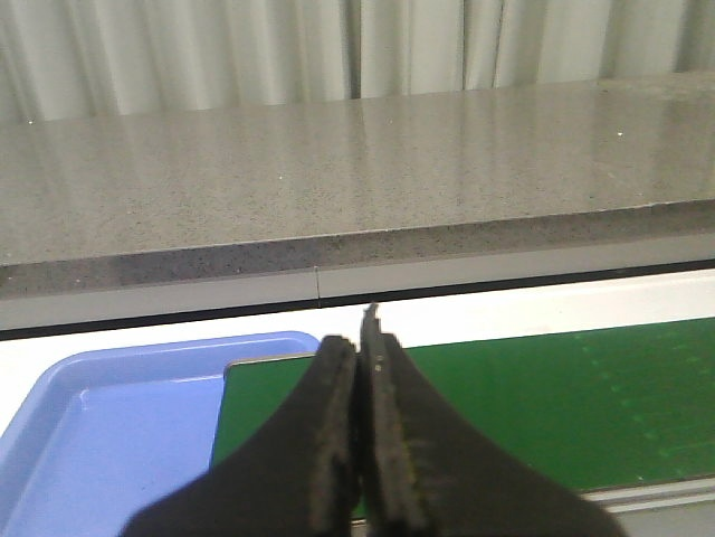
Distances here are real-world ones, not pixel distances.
**Calculate the distance from the spot at pixel (561, 473) to the spot at pixel (531, 307). Round it.**
30 centimeters.

**What's the 3D distance the spot at pixel (102, 329) to the spot at pixel (535, 88)? Round it.**
97 centimeters.

**Find the distance between the spot at pixel (102, 329) and the camera. Round it.**
62 centimeters.

**At what distance from the camera does the spot at pixel (535, 88) appear? Round it.**
117 centimeters.

**For the spot at pixel (531, 307) and the spot at pixel (561, 473), whose distance to the camera is larger?**
The spot at pixel (531, 307).

**Is it the spot at pixel (470, 300) or the spot at pixel (101, 113) that's closer to the camera?**
The spot at pixel (470, 300).

